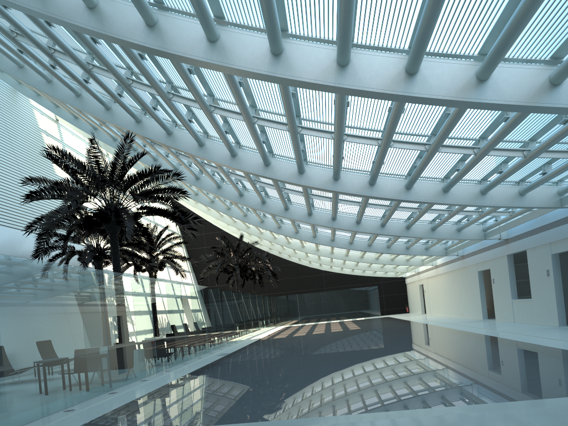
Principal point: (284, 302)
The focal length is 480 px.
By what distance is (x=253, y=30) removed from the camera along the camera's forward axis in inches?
278

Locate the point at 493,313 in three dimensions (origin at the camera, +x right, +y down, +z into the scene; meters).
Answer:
(11.71, 0.60, 27.05)

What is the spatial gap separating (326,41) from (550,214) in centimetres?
1089

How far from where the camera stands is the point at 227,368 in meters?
13.2

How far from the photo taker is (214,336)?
20229mm

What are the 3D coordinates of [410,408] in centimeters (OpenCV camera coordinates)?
(162, 135, 617)

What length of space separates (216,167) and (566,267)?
1211 centimetres

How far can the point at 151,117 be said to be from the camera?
14057 millimetres

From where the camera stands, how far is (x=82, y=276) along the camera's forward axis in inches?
384

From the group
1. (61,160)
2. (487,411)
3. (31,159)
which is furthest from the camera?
(31,159)

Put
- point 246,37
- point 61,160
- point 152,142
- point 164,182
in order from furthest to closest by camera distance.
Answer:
point 152,142 > point 164,182 > point 61,160 > point 246,37

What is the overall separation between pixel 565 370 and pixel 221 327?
15709 millimetres

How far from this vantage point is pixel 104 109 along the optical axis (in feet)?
44.4

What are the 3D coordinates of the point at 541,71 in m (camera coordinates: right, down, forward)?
(3.47, -3.13, 6.53)

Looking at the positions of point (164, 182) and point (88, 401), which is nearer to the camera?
point (88, 401)

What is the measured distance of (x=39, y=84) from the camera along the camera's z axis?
13705 millimetres

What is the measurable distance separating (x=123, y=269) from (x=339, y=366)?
16.1 metres

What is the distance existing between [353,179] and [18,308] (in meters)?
8.67

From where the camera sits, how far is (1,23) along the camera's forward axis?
10.3 metres

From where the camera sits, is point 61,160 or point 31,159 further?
point 31,159

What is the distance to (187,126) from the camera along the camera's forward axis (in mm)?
11805

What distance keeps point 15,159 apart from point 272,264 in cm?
2566

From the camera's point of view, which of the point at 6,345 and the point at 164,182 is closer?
the point at 6,345
